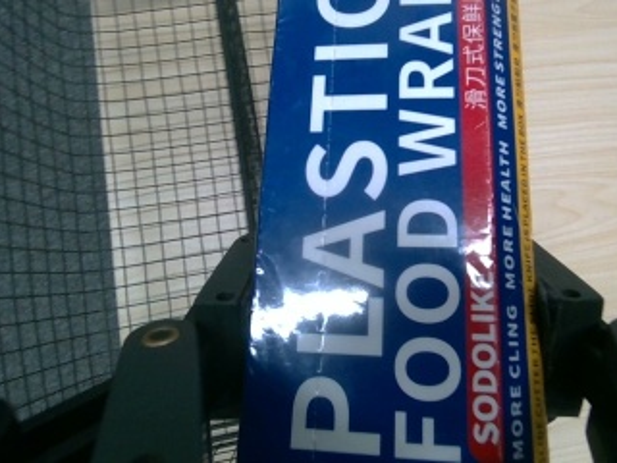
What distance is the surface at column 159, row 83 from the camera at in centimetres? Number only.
33.7
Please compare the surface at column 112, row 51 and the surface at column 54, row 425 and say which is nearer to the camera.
surface at column 54, row 425
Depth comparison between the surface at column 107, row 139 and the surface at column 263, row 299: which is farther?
surface at column 107, row 139
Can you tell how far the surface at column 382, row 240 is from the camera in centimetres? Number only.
7.4
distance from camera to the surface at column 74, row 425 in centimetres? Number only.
6.8
